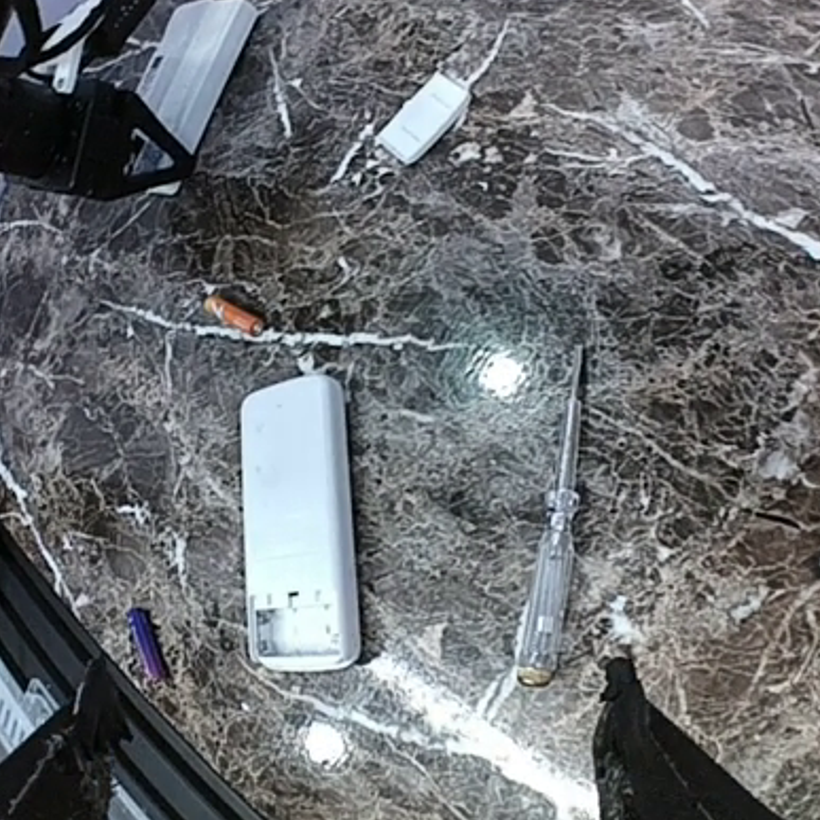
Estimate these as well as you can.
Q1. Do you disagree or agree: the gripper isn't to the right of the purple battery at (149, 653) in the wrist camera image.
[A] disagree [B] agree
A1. [A]

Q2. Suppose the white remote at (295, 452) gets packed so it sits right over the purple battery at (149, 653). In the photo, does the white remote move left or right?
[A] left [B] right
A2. [A]

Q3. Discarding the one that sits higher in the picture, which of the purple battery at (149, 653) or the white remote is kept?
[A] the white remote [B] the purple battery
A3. [B]

